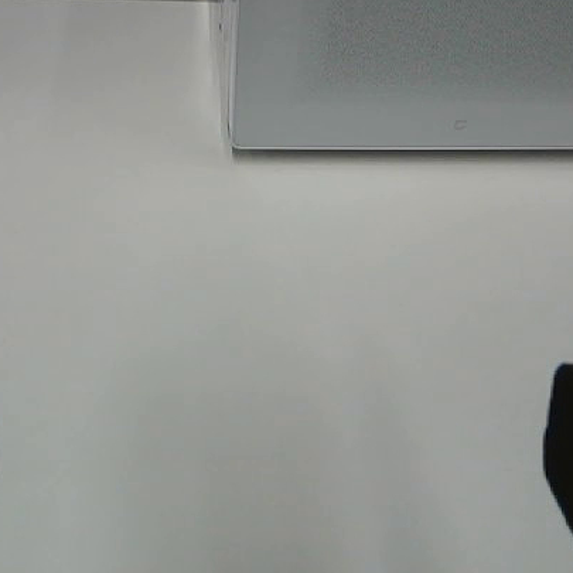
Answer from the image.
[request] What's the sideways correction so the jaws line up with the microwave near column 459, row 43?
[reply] Right: 4.9 inches.
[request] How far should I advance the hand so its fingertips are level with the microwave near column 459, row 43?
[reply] Approximately 14.1 inches.
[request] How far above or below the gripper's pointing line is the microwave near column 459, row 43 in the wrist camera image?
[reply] Up: 1.1 inches.
